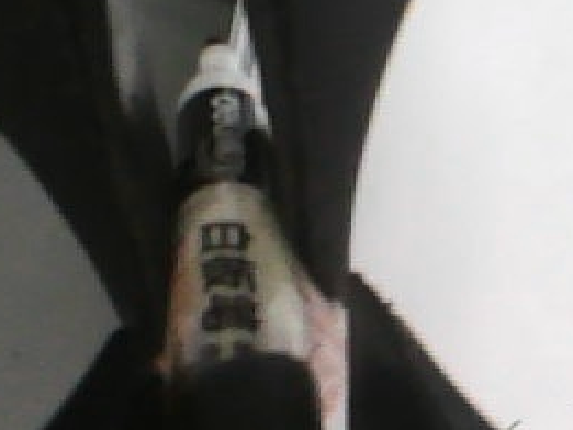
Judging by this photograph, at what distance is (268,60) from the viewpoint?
12.1 centimetres

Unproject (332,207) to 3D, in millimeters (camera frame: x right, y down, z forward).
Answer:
(6, -1, 141)

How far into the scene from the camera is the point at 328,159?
0.441ft

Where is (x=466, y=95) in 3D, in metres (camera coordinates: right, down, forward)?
(0.071, -0.047, 0.428)

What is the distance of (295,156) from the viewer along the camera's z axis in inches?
5.26

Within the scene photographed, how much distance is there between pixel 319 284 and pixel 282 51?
4.0 cm

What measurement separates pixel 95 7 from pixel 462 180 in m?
0.32

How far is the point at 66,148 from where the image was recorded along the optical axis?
0.13 metres

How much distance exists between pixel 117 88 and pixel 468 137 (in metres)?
0.31

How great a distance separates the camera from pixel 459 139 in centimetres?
42.3

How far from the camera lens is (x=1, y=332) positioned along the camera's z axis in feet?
3.76

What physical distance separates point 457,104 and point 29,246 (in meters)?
0.83

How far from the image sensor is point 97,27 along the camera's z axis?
11.3cm

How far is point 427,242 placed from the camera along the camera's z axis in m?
0.42

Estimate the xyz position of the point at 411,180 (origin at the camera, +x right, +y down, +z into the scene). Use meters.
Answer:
(0.050, -0.014, 0.432)

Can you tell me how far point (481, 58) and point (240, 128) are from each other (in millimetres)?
285

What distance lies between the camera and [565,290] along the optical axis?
377mm

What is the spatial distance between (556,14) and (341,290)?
29.2 centimetres
